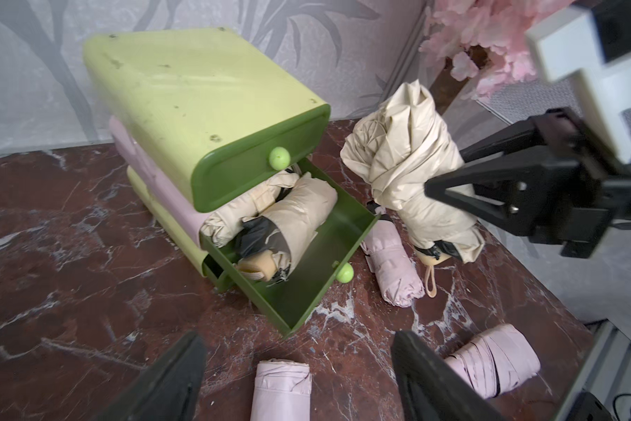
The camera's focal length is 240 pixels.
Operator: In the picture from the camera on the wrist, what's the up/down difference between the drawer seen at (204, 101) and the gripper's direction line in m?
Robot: Up: 0.072 m
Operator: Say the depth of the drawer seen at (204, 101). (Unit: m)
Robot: 0.223 m
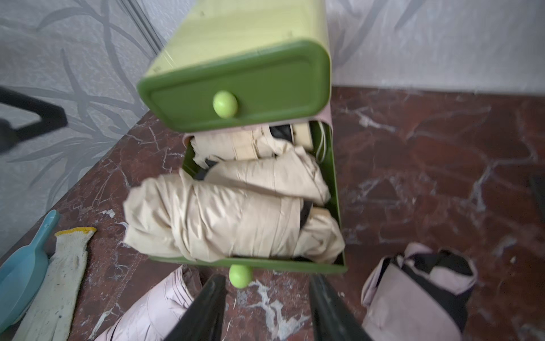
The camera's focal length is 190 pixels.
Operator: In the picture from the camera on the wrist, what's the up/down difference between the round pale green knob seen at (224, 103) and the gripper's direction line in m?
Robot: Up: 0.060 m
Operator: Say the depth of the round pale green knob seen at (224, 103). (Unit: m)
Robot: 0.185 m
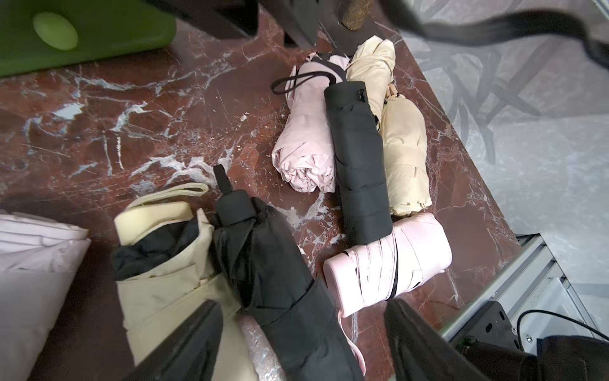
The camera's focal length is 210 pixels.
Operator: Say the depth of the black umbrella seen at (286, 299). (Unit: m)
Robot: 0.157 m
